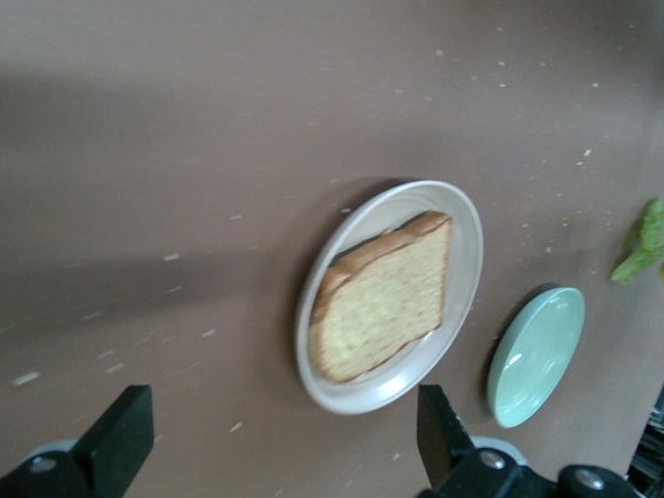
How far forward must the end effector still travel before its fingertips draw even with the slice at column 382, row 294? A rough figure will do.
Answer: 18 cm or so.
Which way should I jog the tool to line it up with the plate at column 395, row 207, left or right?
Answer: Right, no doubt.
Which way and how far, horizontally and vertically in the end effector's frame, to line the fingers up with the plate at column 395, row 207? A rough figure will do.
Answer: You'd move 7 cm right and 6 cm up.
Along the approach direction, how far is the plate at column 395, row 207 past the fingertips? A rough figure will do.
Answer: Around 18 cm forward.
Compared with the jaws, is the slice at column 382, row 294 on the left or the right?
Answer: I'd say right.
